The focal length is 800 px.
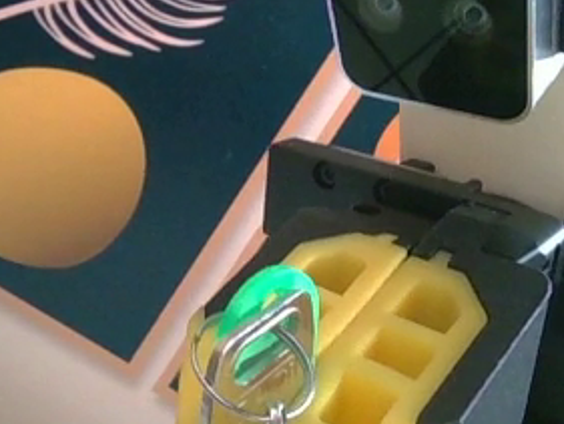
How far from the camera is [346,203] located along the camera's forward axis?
7.10 inches

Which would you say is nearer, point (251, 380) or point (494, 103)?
point (251, 380)

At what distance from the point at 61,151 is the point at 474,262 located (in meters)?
0.59

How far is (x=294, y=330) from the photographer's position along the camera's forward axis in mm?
120

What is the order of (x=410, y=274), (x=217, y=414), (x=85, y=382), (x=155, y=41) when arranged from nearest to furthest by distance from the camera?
(x=217, y=414)
(x=410, y=274)
(x=155, y=41)
(x=85, y=382)

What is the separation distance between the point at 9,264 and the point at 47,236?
44mm

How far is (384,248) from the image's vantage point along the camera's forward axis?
151 millimetres

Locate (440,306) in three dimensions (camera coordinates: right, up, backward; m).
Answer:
(0.028, -0.017, -0.142)

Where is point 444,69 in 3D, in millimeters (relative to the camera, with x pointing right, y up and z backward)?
(31, 27, -152)

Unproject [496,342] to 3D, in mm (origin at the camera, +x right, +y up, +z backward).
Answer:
(35, -21, -130)

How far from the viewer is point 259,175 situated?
694 millimetres

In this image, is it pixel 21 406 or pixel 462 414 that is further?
pixel 21 406

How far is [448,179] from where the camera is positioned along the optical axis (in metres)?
0.18

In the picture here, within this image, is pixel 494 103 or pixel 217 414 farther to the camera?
pixel 494 103

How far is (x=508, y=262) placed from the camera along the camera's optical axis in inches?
5.69

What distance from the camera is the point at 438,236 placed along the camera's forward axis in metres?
0.15

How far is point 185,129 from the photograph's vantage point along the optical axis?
683 mm

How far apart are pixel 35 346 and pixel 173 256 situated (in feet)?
0.50

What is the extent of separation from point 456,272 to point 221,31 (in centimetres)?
55.2

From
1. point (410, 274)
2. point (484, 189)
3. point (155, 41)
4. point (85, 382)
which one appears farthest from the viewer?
point (85, 382)

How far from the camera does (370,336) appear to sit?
5.31 inches

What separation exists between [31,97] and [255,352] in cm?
60.9

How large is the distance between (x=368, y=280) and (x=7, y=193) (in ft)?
1.98
